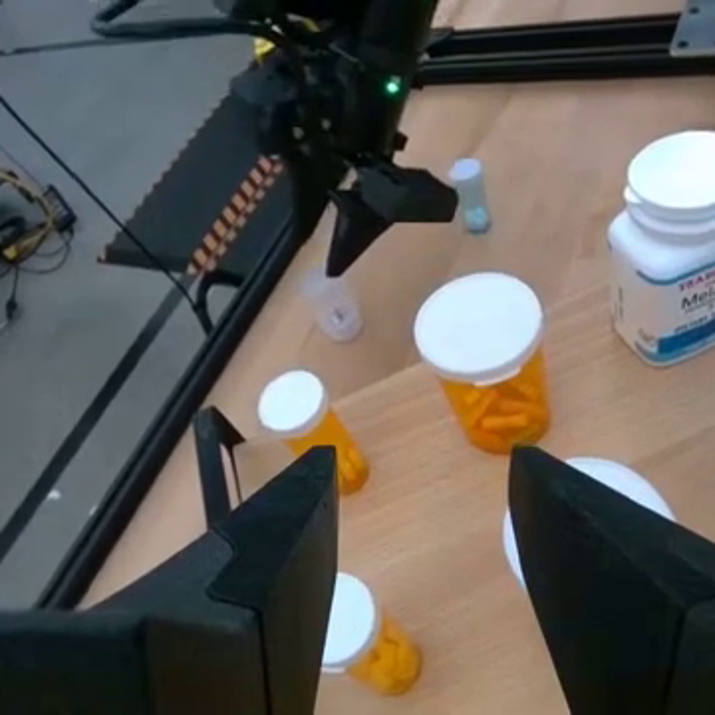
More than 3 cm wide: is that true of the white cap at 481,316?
yes
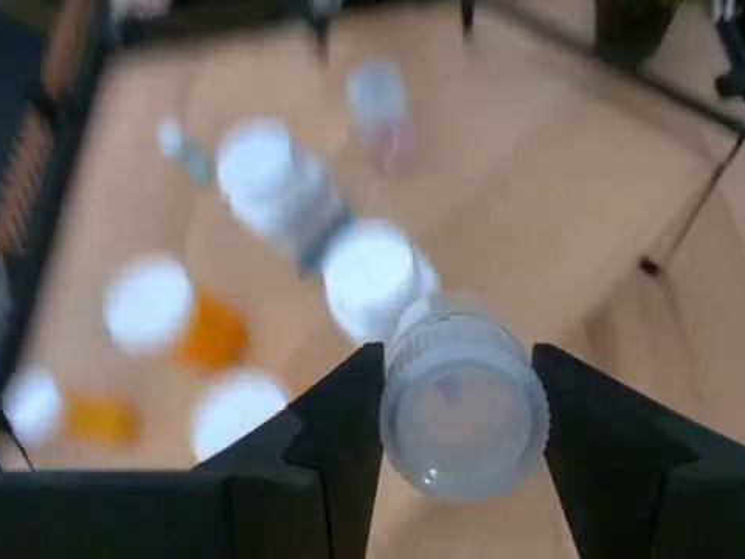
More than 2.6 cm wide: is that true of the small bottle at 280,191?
yes
